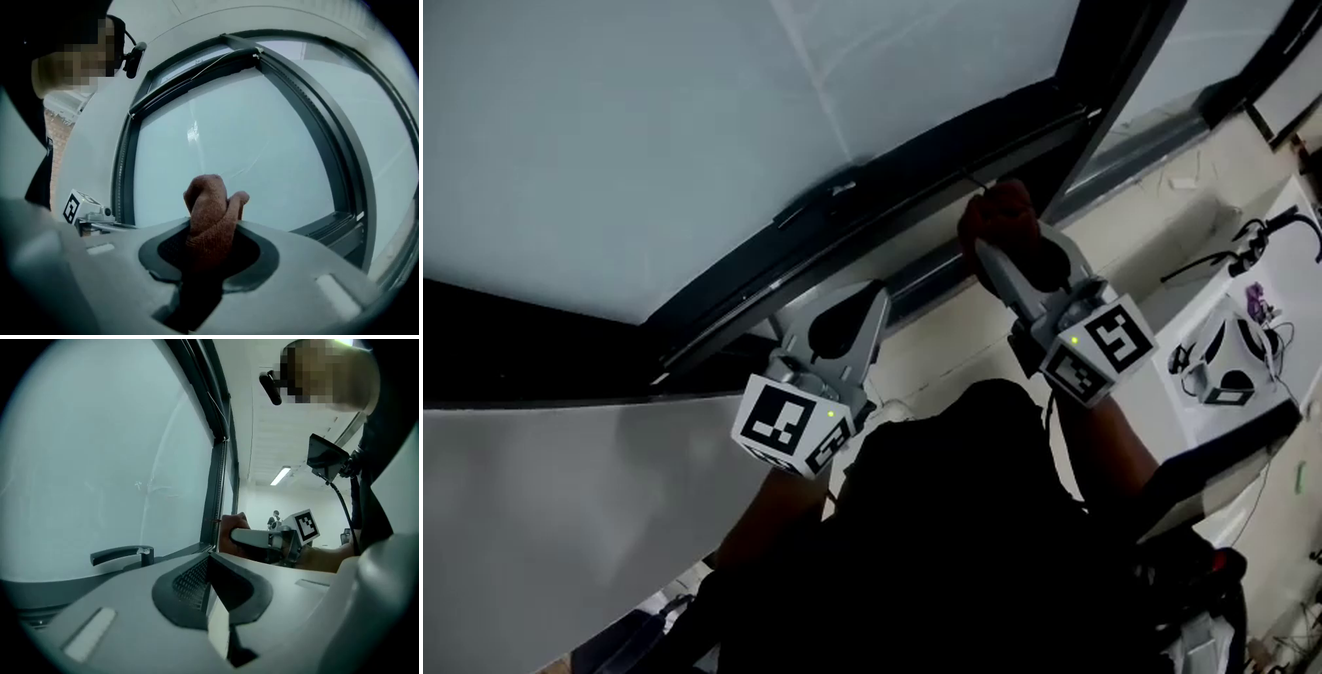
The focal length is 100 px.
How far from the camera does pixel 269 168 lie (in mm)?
271

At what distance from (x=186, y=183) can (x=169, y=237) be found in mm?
293

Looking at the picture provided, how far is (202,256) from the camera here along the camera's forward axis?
6.4 centimetres

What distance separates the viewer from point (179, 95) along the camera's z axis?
508 mm

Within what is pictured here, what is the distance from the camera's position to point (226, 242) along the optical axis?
6.8cm

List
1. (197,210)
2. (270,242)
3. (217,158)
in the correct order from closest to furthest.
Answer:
(270,242), (197,210), (217,158)

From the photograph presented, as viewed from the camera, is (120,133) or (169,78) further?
(120,133)

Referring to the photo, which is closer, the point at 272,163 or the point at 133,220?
the point at 272,163

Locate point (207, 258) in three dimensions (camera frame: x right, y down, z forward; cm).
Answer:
(-0.1, 7.3, 6.4)

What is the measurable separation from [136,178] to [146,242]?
534 mm

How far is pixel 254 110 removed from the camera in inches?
13.15

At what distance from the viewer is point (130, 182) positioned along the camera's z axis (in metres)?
0.43

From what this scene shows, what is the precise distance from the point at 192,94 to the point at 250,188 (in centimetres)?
55.8

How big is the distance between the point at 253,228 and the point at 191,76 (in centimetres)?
63.3

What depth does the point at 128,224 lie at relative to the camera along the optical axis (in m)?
0.35

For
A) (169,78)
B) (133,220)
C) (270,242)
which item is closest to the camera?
(270,242)

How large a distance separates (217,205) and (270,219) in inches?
10.02

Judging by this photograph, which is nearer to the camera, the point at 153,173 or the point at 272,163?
the point at 272,163

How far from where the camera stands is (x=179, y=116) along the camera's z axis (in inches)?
18.11

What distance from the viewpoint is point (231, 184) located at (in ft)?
0.97

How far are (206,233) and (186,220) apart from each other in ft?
0.09

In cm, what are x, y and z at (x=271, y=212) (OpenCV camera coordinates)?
(17.4, 12.6, 23.9)

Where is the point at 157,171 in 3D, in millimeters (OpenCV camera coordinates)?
(-229, 19, 409)
